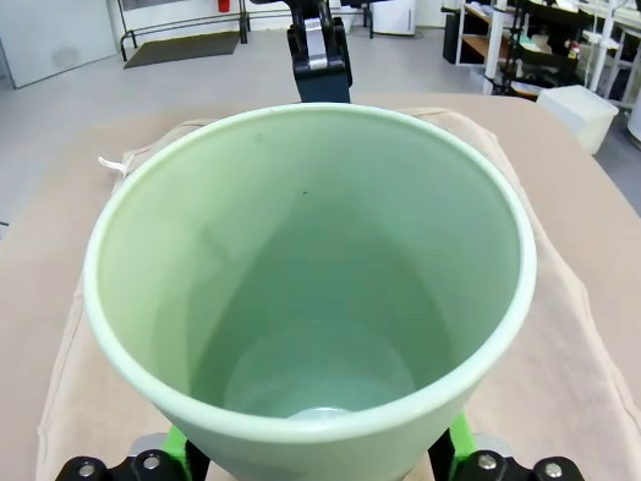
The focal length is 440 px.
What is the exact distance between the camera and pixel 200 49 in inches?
123.88

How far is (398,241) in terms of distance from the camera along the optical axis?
0.125 metres

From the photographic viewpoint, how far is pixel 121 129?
470 mm

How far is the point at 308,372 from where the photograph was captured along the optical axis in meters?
0.165

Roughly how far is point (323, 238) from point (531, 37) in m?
2.651

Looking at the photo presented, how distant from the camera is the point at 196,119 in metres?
0.455

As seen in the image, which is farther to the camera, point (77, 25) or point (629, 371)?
point (77, 25)

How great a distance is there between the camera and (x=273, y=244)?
0.434ft

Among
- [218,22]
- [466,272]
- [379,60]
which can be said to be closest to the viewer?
[466,272]

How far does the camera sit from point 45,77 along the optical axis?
3186 mm

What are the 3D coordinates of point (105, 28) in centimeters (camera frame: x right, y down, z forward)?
(-177.2, -179.6, 311.9)

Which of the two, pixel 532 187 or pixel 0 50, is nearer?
pixel 532 187

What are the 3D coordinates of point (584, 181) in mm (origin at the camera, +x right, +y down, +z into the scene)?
(249, -59, 367)

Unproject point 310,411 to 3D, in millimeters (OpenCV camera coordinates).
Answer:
(-4, 70, 172)

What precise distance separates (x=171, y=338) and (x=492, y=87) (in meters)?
2.784

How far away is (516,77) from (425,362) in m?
2.695

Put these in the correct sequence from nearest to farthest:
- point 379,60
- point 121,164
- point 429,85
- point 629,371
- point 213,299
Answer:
point 213,299 → point 629,371 → point 121,164 → point 429,85 → point 379,60

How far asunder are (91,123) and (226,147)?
2736 millimetres

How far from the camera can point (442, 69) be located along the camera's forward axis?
2.793 m

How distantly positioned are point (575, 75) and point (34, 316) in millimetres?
2883

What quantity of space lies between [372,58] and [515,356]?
3.017m

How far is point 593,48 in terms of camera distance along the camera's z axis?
2120 mm

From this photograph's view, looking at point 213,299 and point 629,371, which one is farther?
point 629,371
